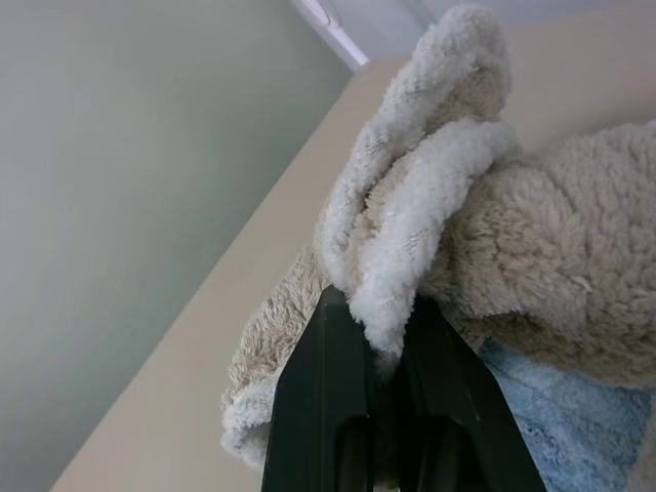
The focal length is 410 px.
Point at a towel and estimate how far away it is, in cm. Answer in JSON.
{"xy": [534, 236], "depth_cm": 6.5}
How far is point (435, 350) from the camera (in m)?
0.063
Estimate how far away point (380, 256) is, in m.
0.064
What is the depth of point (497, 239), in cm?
6.8
